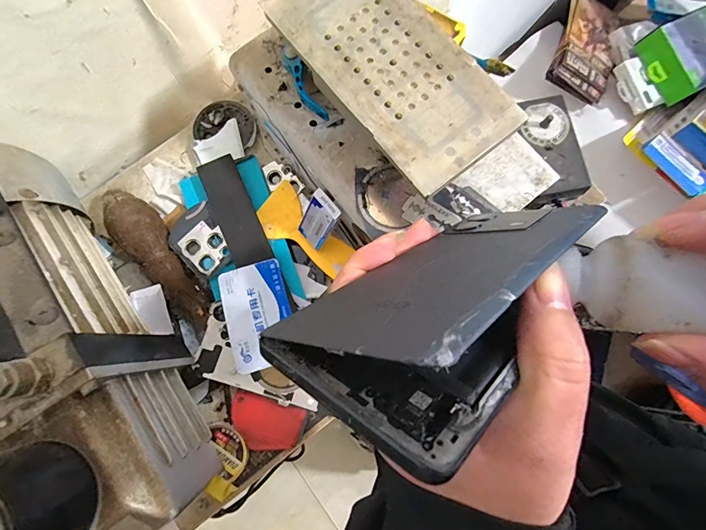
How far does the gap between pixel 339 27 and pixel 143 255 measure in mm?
236

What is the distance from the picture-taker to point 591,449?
294 millimetres

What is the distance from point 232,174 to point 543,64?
750 mm

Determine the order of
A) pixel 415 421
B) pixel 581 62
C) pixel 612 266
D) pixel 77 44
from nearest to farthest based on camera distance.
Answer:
pixel 415 421, pixel 612 266, pixel 77 44, pixel 581 62

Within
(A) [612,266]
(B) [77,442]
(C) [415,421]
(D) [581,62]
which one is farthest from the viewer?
(D) [581,62]

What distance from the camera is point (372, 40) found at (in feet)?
0.783

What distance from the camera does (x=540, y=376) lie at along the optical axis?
0.119 m

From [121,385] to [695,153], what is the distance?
38.10 inches

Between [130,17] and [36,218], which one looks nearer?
[36,218]

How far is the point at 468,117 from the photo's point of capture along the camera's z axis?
0.226m

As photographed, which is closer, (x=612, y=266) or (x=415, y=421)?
(x=415, y=421)

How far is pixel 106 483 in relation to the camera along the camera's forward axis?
18.5cm

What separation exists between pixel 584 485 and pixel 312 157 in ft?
1.031

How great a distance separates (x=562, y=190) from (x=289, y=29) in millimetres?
248

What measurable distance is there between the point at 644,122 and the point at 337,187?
2.653ft

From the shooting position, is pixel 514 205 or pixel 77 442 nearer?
pixel 77 442

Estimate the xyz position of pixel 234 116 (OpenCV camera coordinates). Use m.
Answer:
(-0.115, -0.145, 0.370)

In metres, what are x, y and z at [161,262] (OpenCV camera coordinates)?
(-0.162, -0.002, 0.322)

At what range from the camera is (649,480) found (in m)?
0.279

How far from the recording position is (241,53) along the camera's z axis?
0.305m

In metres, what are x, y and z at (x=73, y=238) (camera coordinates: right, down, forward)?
(-0.193, -0.018, 0.263)

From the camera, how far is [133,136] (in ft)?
1.384

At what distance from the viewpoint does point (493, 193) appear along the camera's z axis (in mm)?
272
